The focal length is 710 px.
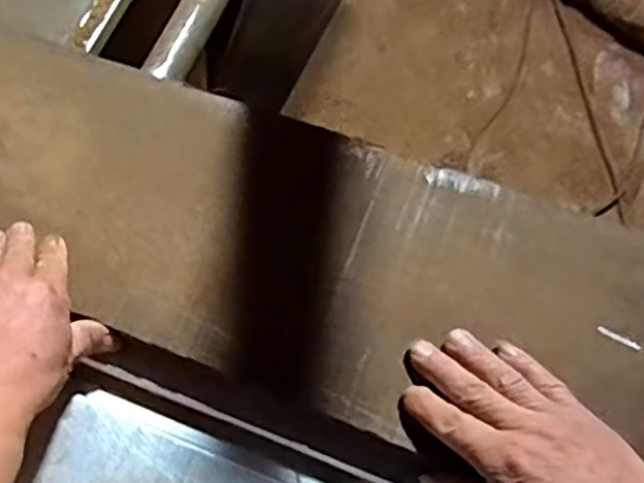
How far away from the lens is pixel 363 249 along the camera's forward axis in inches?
20.44

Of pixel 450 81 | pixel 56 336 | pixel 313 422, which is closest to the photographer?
pixel 56 336

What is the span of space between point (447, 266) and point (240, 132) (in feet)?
0.594

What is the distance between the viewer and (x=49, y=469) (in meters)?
0.433

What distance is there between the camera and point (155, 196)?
522mm

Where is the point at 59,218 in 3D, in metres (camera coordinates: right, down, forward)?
(-0.192, -0.017, 0.500)

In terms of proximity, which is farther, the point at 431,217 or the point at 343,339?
the point at 431,217

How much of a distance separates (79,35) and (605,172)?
1537 mm

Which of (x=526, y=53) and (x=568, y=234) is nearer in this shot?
(x=568, y=234)

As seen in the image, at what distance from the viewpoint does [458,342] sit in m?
0.477

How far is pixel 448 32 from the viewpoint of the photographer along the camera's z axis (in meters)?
2.050

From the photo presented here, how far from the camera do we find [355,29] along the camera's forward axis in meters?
2.077

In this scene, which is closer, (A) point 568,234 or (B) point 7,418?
(B) point 7,418

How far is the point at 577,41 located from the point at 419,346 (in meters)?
1.883

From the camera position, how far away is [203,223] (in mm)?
514

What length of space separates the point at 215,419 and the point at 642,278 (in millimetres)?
308

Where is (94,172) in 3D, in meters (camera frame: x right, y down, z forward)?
(-0.172, -0.051, 0.525)

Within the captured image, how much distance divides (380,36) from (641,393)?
1.599 meters

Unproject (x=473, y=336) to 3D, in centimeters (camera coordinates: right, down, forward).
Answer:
(9.5, 6.4, 48.2)

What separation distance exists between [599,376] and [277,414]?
207 millimetres

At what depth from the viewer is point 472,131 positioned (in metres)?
1.872

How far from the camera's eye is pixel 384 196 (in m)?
0.544

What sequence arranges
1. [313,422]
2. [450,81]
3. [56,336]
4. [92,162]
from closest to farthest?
[56,336]
[313,422]
[92,162]
[450,81]
